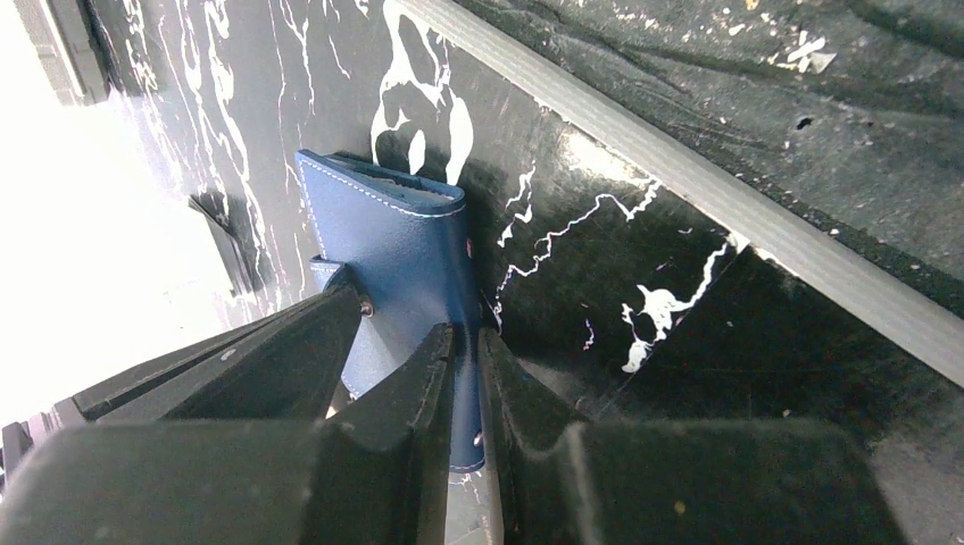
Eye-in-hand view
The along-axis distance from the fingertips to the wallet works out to 17mm.
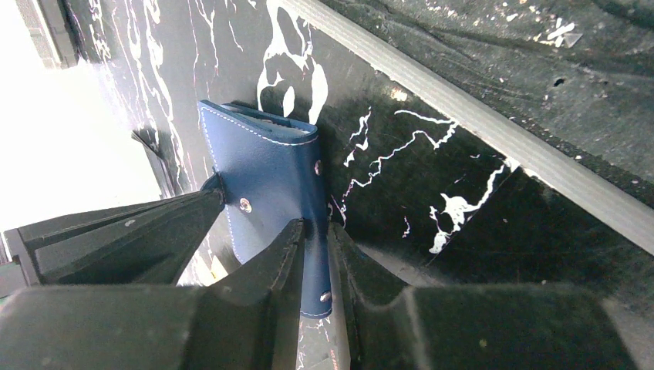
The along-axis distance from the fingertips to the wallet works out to 18mm.
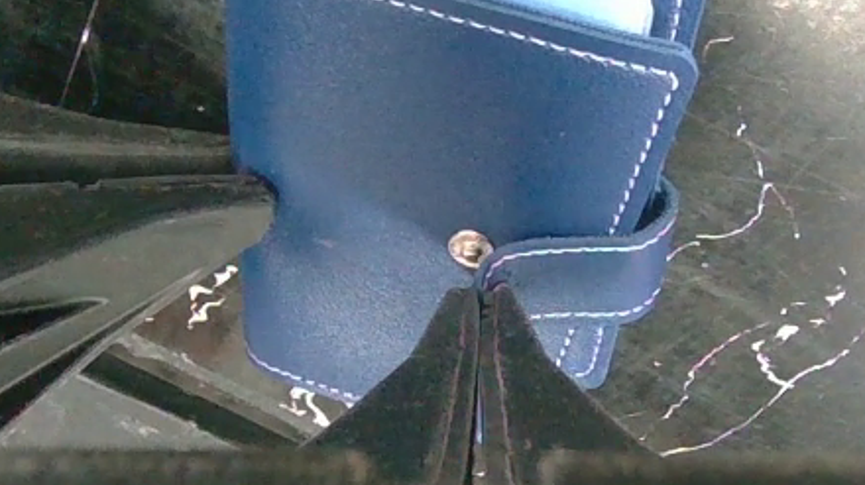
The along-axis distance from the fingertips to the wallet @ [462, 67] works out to 18mm.
